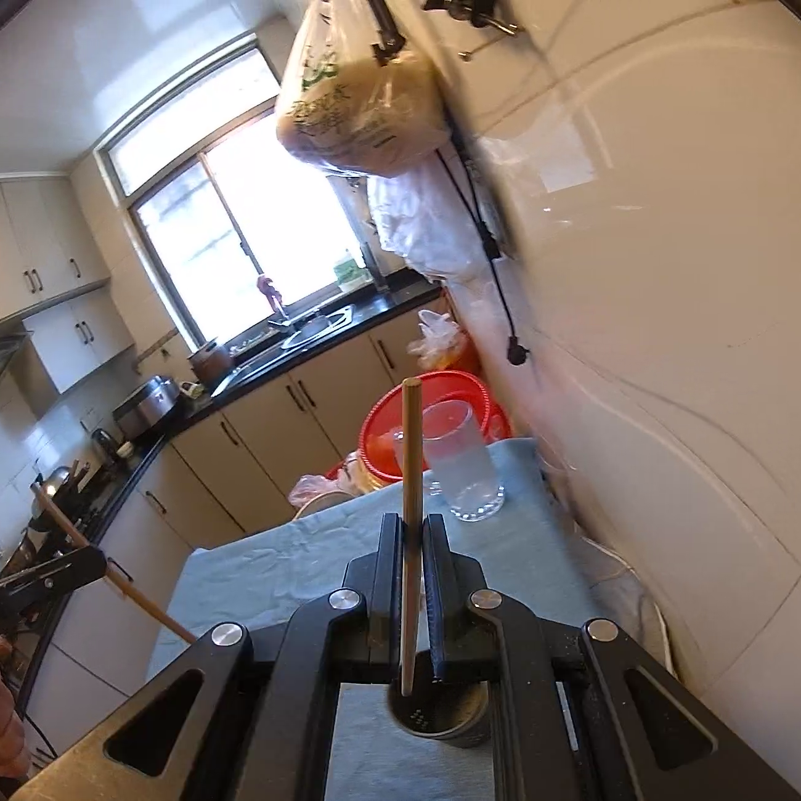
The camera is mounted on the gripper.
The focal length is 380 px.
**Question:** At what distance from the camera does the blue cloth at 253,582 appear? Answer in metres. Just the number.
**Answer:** 0.569

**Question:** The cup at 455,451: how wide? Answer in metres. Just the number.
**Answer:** 0.073

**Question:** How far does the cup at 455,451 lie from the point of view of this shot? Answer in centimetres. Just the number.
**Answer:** 44.9

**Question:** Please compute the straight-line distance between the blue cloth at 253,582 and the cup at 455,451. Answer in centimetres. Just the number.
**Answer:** 41.4

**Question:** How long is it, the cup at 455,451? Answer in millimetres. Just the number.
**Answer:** 170

